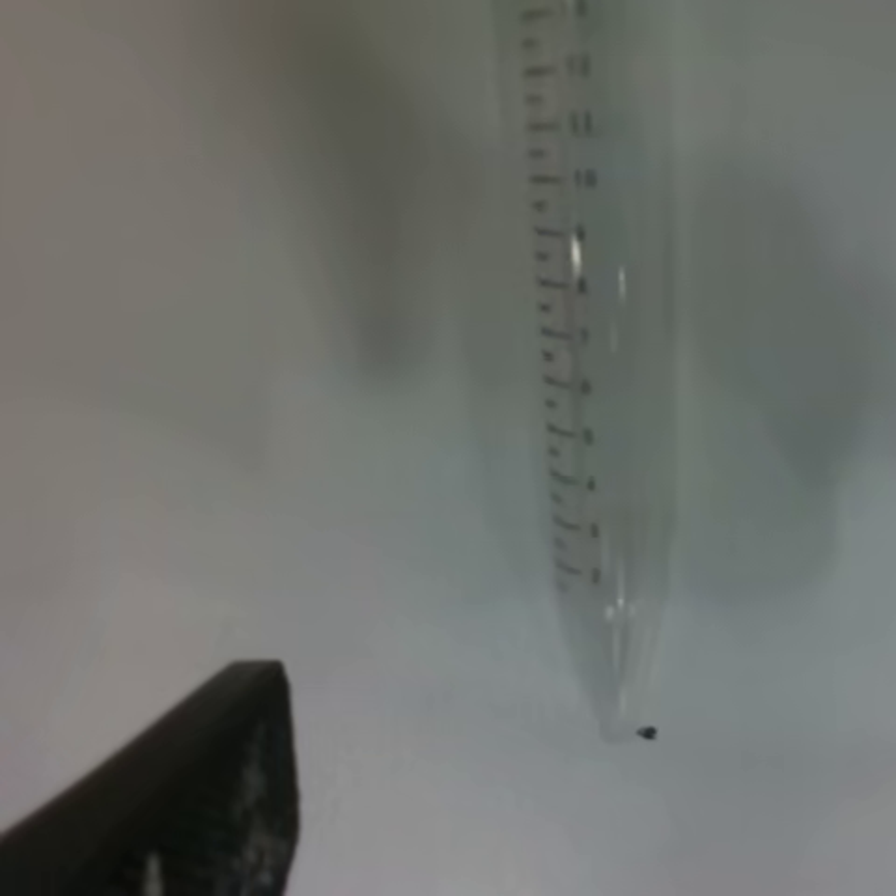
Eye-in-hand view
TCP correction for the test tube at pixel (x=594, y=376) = 0.1 inches left; 0.8 inches up
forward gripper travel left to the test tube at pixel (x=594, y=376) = 2.2 inches
